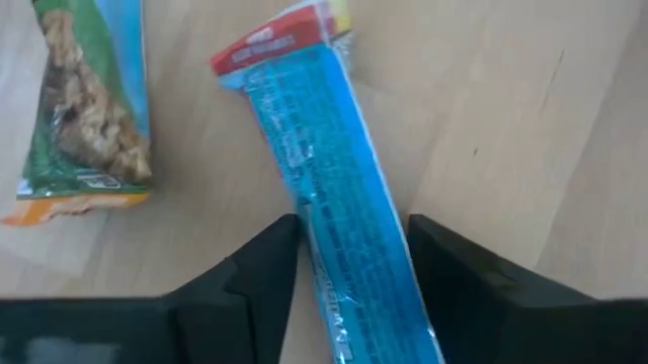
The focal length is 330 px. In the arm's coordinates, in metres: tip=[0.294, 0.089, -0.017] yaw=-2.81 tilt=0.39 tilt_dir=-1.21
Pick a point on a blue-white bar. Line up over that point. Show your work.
Blue-white bar: at (324, 153)
Spot straight below the gripper: (355, 237)
Offset right in the image ~ -0.011 m
Offset up in the image ~ 0.025 m
Image right, in the arm's axes = (cos(yaw), sin(yaw)) = (cos(-2.81), sin(-2.81)) = (-0.946, -0.326)
Image up, in the arm's axes = (-sin(yaw), cos(yaw)) = (0.326, -0.946)
Move = offset right * image right + offset up * image up = -0.011 * (-0.946, -0.326) + 0.025 * (0.326, -0.946) = (0.019, -0.020) m
Goal = tip + move = (0.294, 0.089) + (0.019, -0.020) = (0.313, 0.069) m
Distance to move = sqrt(0.019**2 + (-0.020)**2) = 0.028 m
Lined up before moving (within 0.02 m)? 0.028 >= 0.02, so no
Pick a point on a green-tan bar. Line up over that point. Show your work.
Green-tan bar: at (86, 121)
Spot straight below the gripper: (355, 237)
Offset right in the image ~ -0.073 m
Offset up in the image ~ 0.034 m
Image right, in the arm's axes = (cos(yaw), sin(yaw)) = (cos(-2.81), sin(-2.81)) = (-0.946, -0.326)
Image up, in the arm's axes = (-sin(yaw), cos(yaw)) = (0.326, -0.946)
Move = offset right * image right + offset up * image up = -0.073 * (-0.946, -0.326) + 0.034 * (0.326, -0.946) = (0.080, -0.008) m
Goal = tip + move = (0.294, 0.089) + (0.080, -0.008) = (0.374, 0.081) m
Distance to move = sqrt(0.080**2 + (-0.008)**2) = 0.080 m
Lined up before moving (within 0.02 m)? 0.080 >= 0.02, so no
